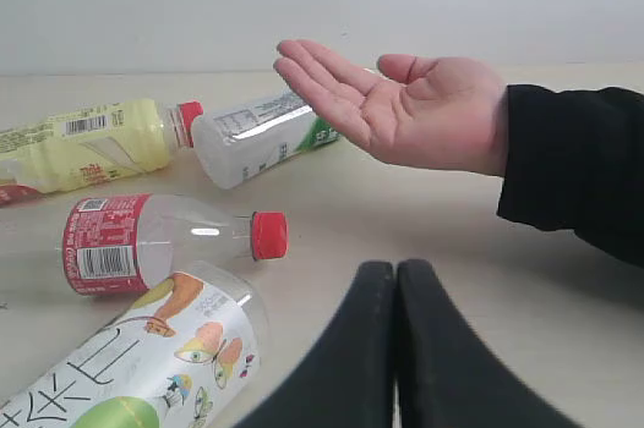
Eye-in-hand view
**Question:** If the end effector travels 30 cm straight along where it's pointed, does it stop short of the black sleeve at x=573, y=159?
A) Yes
B) No
**Answer:** B

**Question:** To get my fingers lined up with the black sleeve at x=573, y=159, which way and how far do I move sideways?
A) 10 cm to the left
B) 10 cm to the right
**Answer:** B

